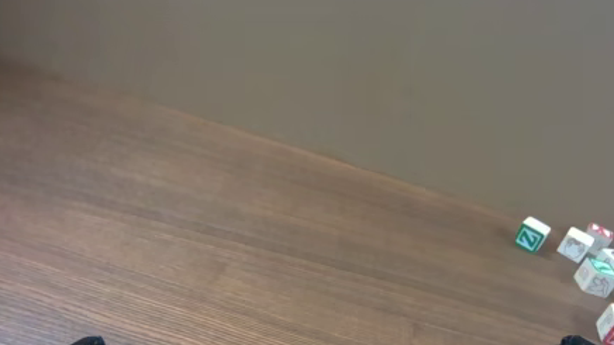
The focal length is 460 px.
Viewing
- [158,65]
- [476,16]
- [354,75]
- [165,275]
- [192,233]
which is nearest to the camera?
[165,275]

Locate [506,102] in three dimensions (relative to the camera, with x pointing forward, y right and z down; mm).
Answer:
(565, 251, -88)

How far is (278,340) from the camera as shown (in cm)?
32.7

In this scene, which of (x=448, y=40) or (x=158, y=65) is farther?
(x=158, y=65)

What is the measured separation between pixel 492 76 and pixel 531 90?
52 millimetres

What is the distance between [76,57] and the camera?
0.649 metres

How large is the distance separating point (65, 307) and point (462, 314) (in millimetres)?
319

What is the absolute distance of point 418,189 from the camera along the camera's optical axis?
0.621m

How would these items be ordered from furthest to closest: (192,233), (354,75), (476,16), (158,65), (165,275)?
(158,65), (354,75), (476,16), (192,233), (165,275)

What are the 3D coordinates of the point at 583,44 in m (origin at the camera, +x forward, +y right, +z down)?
(0.522, 0.324, -0.150)

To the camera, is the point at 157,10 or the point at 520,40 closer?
the point at 520,40

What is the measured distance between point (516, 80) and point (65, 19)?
585 mm

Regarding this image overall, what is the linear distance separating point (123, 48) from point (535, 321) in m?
0.595

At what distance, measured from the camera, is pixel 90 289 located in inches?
12.91

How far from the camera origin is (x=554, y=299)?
18.03 inches

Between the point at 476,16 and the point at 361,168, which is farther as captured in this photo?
the point at 361,168

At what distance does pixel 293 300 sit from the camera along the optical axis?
1.204ft

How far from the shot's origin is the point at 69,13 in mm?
626

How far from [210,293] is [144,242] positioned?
78 mm

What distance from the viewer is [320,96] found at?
60.7 centimetres

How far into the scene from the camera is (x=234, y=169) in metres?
0.540

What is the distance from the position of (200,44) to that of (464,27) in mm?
330

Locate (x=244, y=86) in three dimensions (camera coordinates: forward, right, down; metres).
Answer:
(0.621, -0.082, -0.113)
